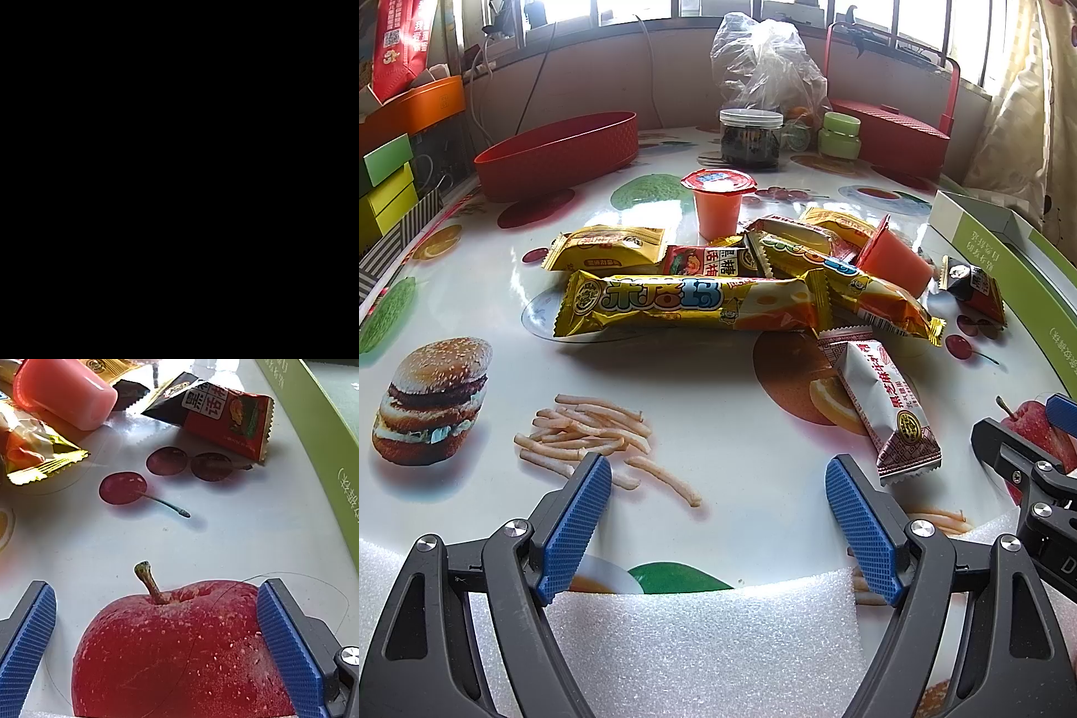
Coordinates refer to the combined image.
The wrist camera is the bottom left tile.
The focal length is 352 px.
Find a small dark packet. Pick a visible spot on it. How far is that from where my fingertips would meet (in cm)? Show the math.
Where the fingertips would meet: at (156, 592), depth: about 12.9 cm
Small dark packet: at (221, 418), depth: about 16.1 cm
Forward = object depth - fingertip depth = 16.1 - 12.9 = 3.2 cm
Right of the fingertips: about 3.1 cm
Down from the fingertips: about -7.3 cm
Straight-line distance = sqrt(forward^2 + right^2 + down^2) = sqrt(3.2^2 + 3.1^2 + (-7.3)^2) = 8.6 cm
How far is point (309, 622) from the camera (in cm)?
8.6
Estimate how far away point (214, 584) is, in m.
0.127
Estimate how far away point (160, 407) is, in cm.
16.7
